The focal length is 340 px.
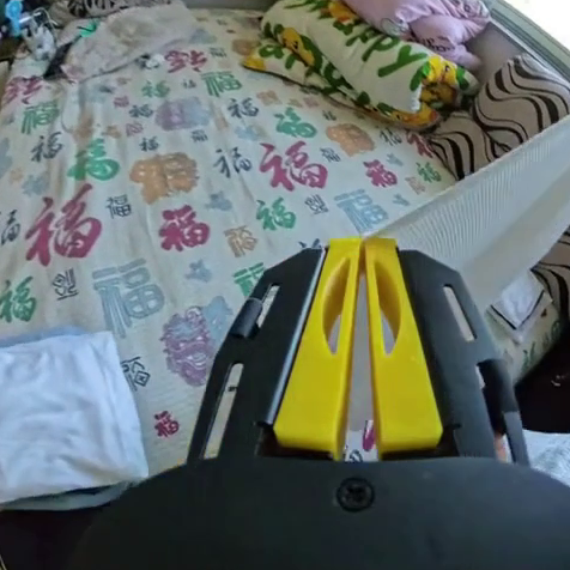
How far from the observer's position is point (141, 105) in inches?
33.39

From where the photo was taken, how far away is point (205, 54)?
1.015m

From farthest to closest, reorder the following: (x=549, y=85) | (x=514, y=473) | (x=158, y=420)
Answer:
1. (x=549, y=85)
2. (x=158, y=420)
3. (x=514, y=473)

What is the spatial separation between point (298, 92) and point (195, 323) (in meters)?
0.843

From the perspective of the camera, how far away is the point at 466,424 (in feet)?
0.196

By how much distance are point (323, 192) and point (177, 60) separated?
2.383 feet

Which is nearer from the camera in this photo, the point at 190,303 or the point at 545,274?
the point at 190,303

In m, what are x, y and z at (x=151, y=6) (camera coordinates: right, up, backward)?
(-0.601, 1.034, -0.995)

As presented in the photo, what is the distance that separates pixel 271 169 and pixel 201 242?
276 mm

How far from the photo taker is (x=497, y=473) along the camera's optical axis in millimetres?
46

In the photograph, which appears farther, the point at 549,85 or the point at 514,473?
the point at 549,85

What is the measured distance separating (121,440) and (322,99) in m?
1.096

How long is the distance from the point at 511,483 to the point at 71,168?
2.997 feet

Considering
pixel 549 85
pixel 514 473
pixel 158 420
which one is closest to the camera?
pixel 514 473

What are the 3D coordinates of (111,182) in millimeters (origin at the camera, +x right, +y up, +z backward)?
(-410, 216, -716)

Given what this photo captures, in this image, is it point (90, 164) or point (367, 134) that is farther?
point (367, 134)

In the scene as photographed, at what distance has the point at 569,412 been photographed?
0.610 metres

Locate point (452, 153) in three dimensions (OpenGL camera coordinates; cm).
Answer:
(56.2, 44.3, -98.5)

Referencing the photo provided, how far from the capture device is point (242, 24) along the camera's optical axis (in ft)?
3.856

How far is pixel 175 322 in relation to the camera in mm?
616

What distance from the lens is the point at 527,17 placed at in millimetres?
841

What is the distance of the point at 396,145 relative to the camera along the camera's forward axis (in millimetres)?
1012

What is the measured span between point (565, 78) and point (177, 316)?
1456 millimetres
